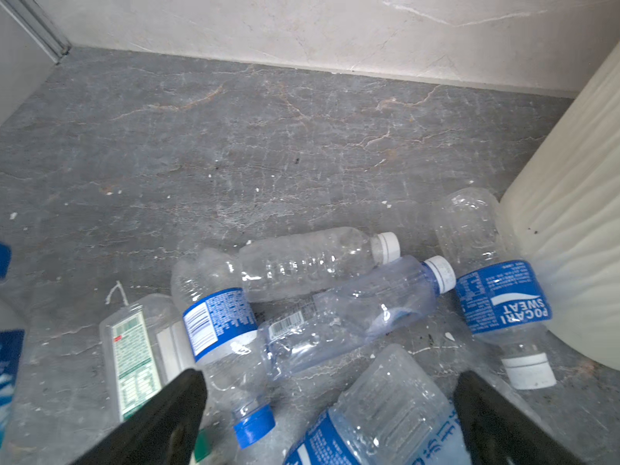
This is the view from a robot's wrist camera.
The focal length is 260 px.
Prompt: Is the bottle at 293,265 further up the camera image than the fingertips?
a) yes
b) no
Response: a) yes

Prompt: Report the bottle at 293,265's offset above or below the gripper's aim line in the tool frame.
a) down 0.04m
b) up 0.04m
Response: a) down 0.04m

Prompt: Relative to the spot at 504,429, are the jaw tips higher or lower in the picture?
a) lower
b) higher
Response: b) higher

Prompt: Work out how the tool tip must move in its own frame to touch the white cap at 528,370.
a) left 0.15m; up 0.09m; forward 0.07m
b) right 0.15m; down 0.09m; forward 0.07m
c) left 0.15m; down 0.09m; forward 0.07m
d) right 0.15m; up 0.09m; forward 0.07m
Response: b) right 0.15m; down 0.09m; forward 0.07m

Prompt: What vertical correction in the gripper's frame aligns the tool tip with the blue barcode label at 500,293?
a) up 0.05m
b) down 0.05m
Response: b) down 0.05m

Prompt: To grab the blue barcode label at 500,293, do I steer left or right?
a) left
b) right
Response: b) right

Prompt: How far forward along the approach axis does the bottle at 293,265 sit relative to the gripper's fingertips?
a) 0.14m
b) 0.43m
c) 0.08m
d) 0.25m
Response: a) 0.14m

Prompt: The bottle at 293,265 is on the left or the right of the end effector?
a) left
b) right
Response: a) left

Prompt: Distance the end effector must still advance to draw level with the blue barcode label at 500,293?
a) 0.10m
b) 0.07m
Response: a) 0.10m

